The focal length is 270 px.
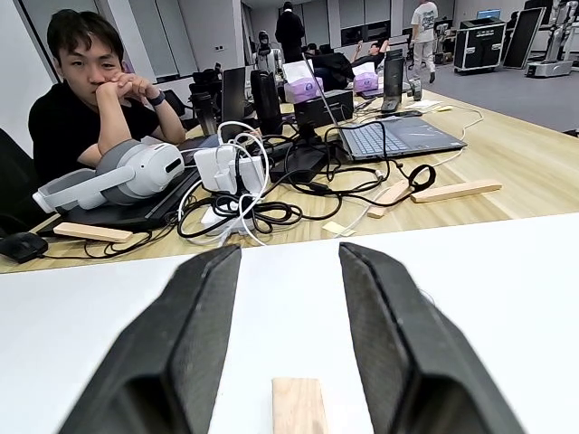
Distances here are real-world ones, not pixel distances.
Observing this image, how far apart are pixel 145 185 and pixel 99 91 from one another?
476mm

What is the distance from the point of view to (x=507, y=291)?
0.250 metres

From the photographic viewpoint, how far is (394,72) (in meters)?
1.034

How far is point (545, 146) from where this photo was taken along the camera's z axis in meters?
0.513

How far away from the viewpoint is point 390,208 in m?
0.419

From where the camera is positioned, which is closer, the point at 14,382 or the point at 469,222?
the point at 14,382

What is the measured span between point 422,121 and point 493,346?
682 mm

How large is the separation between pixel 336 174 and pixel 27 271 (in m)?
0.552

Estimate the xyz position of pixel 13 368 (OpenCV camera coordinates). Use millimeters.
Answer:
(-271, 133, 263)

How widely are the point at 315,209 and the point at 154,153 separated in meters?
0.332

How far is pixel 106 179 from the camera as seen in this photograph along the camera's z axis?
0.500 meters

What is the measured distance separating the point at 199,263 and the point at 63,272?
0.433 metres

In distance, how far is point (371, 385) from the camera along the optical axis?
0.069 meters

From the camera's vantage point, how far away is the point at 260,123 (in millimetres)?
983

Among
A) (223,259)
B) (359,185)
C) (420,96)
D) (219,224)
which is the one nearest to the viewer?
(223,259)

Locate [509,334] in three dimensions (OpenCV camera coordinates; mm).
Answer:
(175, 80, 217)

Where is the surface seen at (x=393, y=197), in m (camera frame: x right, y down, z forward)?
(0.166, -0.057, 0.435)

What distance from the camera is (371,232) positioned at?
0.375m

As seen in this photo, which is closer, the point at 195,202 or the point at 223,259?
the point at 223,259

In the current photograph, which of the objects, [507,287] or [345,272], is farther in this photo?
[507,287]

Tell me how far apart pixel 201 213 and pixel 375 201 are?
303 millimetres

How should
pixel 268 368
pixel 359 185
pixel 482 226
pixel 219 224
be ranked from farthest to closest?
1. pixel 359 185
2. pixel 219 224
3. pixel 482 226
4. pixel 268 368

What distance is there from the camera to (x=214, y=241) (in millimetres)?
413
